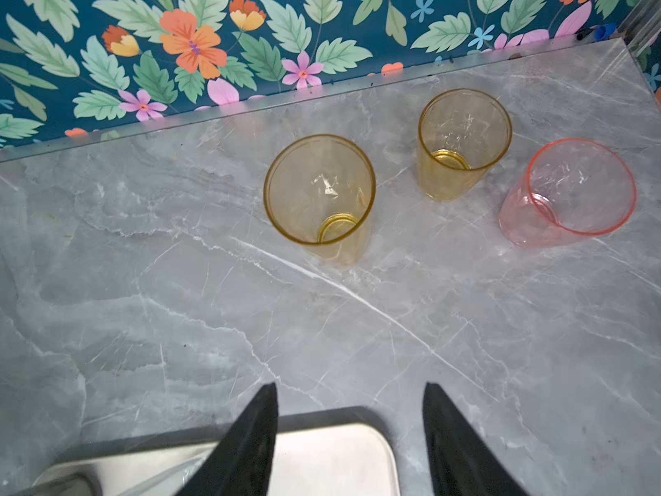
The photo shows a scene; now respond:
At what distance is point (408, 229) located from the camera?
32.6 centimetres

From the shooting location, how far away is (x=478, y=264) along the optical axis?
0.303 metres

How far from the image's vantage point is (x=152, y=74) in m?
0.386

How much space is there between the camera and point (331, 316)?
31.7 centimetres

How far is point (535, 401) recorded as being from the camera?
264 millimetres

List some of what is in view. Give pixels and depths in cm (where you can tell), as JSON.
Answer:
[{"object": "floral back wall", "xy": [190, 64], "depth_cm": 37.6}, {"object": "pink glass", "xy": [576, 189]}, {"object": "tall amber glass", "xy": [319, 193]}, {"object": "shorter amber glass", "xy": [464, 141]}]

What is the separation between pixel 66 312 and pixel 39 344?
4.3 cm

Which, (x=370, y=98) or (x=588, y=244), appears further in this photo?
(x=370, y=98)

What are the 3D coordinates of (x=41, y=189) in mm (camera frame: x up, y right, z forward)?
(80, -418, 429)

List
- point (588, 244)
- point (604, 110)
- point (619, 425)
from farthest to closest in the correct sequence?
point (604, 110)
point (588, 244)
point (619, 425)

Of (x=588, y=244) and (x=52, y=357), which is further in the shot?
(x=52, y=357)

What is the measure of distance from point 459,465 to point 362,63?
44.3 centimetres

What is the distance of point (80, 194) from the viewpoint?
0.416 m

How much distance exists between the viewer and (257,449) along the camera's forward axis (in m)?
0.079

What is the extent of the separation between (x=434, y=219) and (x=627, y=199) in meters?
0.164

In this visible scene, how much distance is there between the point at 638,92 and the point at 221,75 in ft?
1.788

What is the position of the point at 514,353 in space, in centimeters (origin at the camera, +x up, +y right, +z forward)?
(-10.1, 18.9, 27.7)

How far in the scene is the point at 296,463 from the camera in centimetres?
28.5
